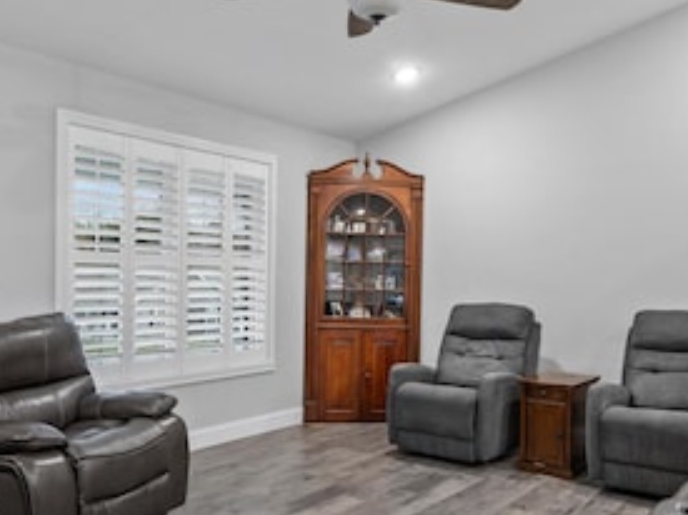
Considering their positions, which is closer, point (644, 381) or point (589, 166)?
point (644, 381)

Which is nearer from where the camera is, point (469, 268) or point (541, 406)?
point (541, 406)

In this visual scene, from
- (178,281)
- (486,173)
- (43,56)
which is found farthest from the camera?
(486,173)

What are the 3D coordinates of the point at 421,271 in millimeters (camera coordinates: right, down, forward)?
(662, 132, 6438)

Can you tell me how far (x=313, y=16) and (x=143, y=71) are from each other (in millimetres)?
1146

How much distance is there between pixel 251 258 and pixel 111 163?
1.44 metres

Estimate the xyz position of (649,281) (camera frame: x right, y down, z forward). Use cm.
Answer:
(219, 18, 539)

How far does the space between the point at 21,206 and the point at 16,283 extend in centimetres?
44

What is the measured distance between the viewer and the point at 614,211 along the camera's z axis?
5.55 metres

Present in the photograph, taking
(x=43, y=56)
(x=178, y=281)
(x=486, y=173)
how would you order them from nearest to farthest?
(x=43, y=56), (x=178, y=281), (x=486, y=173)

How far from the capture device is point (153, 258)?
4.87 metres

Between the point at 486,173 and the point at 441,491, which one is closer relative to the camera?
the point at 441,491

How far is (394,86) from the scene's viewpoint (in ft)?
18.6

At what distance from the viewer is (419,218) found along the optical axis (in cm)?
643

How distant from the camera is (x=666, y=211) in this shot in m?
5.35

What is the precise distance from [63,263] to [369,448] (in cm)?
248

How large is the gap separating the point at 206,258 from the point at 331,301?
54.8 inches

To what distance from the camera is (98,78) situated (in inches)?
178

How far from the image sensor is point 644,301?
541cm

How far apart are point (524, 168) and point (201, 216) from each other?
2598 millimetres

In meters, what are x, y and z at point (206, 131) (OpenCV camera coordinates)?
(-1.01, -0.91, 5.28)

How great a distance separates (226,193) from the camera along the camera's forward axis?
544 centimetres

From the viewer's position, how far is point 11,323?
364 centimetres
